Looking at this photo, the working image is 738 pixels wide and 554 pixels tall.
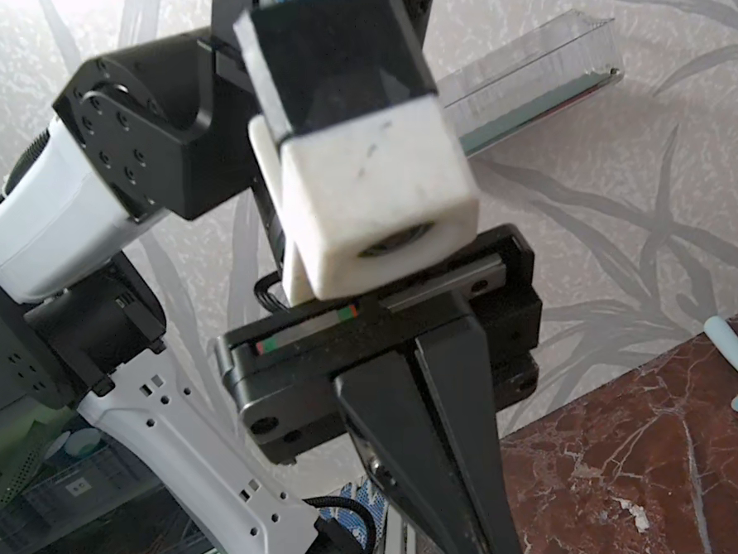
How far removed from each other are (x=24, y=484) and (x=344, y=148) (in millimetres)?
2619

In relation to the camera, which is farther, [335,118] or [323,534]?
[323,534]

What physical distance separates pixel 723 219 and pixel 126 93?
0.719 meters

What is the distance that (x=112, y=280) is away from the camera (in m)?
0.445

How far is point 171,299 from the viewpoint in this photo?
2.559ft

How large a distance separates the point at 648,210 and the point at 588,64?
22.5 cm

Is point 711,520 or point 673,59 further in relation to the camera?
point 673,59

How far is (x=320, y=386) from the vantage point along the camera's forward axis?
0.525ft

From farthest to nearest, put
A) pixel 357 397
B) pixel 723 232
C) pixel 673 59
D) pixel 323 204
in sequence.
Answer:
pixel 723 232, pixel 673 59, pixel 357 397, pixel 323 204

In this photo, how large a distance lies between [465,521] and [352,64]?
0.105m

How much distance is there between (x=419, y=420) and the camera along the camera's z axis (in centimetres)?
15.0

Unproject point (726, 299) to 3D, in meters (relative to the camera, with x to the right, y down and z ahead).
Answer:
(0.500, 0.029, 0.710)

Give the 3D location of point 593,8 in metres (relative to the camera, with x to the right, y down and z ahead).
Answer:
(0.268, -0.295, 0.646)

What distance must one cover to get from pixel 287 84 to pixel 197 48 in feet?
0.528

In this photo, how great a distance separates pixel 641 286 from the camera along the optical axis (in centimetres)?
71.9

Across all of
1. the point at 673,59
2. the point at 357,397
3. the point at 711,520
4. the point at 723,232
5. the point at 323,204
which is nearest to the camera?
the point at 323,204

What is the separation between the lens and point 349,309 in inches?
6.67

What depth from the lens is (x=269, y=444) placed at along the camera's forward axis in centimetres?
18.3

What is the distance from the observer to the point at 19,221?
342 mm

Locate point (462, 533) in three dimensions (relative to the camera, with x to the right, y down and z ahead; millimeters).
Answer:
(25, 62, 139)

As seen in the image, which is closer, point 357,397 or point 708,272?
point 357,397

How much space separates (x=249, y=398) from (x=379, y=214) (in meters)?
0.080

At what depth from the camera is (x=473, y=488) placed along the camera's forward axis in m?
0.143
